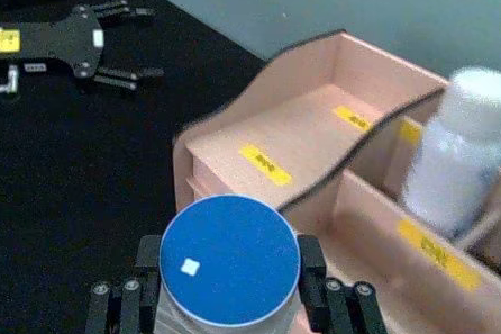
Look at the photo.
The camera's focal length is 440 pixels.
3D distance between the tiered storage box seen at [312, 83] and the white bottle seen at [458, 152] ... 0.194 meters.
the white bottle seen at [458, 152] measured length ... 0.096 meters.
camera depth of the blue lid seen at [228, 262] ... 0.146 meters.
